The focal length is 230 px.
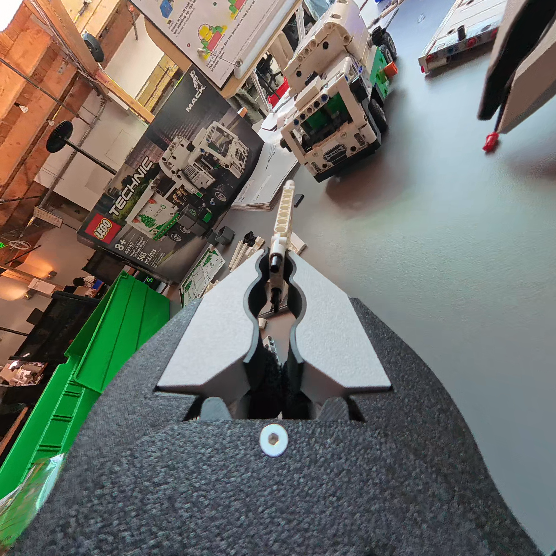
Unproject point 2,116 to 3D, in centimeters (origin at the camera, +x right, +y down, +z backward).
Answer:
(-446.2, -261.0, -377.8)

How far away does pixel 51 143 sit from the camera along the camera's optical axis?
2526 millimetres

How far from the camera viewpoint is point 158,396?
6.2 cm

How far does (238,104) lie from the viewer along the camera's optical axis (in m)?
3.102

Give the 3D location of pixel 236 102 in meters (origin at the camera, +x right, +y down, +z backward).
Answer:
(-0.544, -2.308, -3.076)

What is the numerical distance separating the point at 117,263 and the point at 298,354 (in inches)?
123.44

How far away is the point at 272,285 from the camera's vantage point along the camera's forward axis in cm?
12.3

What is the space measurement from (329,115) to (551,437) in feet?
0.806

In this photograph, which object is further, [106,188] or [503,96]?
[106,188]

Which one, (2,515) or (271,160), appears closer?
(2,515)

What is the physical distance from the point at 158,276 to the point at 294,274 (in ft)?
1.489

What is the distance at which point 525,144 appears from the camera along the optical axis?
13.0cm

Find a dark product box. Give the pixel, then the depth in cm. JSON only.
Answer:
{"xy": [168, 180], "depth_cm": 43.4}

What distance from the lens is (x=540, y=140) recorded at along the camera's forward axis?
12.5cm

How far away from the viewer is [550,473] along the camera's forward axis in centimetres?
7.5

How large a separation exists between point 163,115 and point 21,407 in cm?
476.7

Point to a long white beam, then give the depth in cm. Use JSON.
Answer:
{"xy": [284, 210], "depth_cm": 14.3}

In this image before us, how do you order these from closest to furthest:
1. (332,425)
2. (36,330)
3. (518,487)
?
1. (332,425)
2. (518,487)
3. (36,330)

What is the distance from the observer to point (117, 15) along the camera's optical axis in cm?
465.7

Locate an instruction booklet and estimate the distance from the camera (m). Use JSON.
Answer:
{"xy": [264, 180], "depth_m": 0.409}
